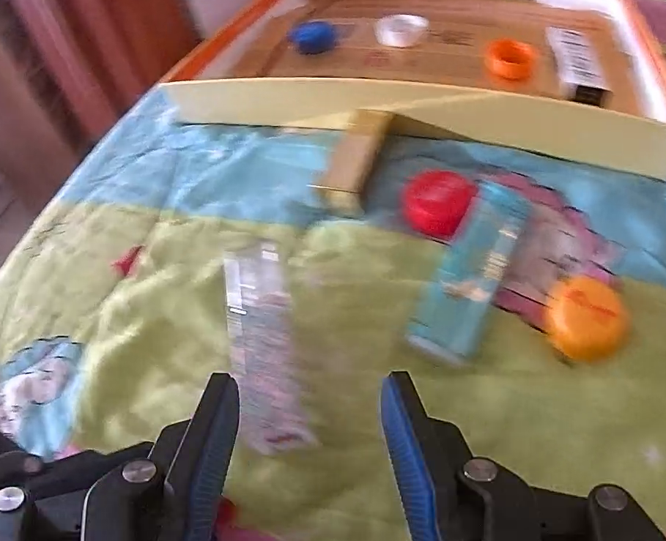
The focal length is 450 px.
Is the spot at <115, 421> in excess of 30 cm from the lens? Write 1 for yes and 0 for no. 0
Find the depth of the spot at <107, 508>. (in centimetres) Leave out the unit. 6.3
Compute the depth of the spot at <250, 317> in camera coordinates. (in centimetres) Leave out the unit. 15.7
